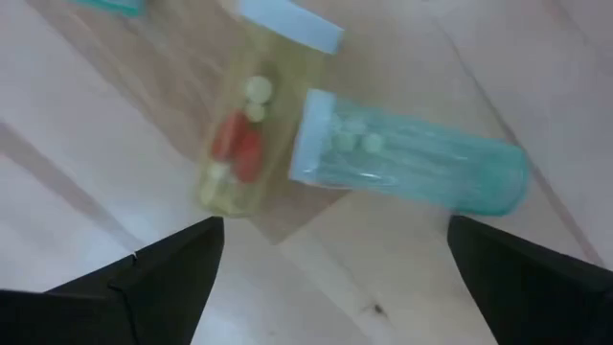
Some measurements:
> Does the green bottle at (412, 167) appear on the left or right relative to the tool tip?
right
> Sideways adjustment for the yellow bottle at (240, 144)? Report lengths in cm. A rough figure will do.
left by 3 centimetres
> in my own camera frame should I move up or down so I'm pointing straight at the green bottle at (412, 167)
up
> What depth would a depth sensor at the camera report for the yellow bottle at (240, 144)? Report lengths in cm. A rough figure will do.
10 centimetres
